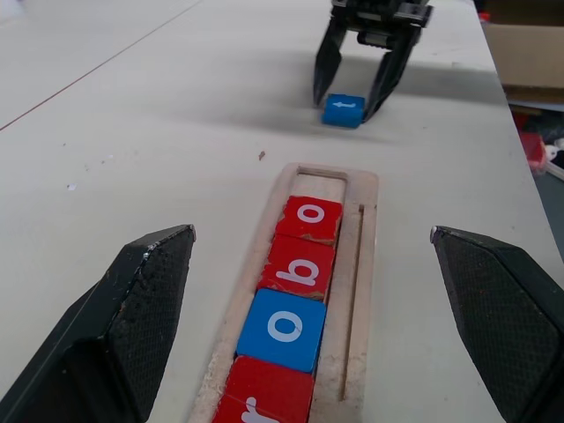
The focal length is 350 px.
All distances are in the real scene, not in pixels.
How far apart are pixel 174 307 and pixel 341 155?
0.592 feet

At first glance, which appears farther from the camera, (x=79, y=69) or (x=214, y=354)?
(x=79, y=69)

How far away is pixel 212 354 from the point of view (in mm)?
139

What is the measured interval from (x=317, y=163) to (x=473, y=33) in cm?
33.3

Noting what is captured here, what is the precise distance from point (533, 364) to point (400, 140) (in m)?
0.212

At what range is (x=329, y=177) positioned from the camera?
0.721ft

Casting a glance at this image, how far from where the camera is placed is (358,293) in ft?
0.525

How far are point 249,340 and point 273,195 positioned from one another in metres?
0.095

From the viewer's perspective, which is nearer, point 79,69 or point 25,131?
point 25,131

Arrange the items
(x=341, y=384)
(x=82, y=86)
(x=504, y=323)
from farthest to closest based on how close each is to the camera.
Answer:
(x=82, y=86), (x=341, y=384), (x=504, y=323)

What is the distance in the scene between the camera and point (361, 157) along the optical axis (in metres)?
0.239

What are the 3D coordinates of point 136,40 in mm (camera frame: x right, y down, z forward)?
(-167, -196, 389)

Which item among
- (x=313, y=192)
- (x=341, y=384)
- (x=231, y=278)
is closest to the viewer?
(x=341, y=384)

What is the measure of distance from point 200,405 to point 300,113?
222 mm

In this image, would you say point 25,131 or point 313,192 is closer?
point 313,192

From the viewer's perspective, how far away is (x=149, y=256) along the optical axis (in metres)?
0.075

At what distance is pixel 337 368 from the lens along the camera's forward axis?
135mm

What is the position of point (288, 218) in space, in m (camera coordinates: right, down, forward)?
(0.003, 0.003, 0.184)

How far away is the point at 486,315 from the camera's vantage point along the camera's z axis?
76 mm

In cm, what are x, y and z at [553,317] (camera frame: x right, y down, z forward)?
(4.7, 1.8, 5.9)

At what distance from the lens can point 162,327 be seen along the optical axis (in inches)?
3.11

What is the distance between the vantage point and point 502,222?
0.196m

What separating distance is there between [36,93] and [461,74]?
39.4 centimetres
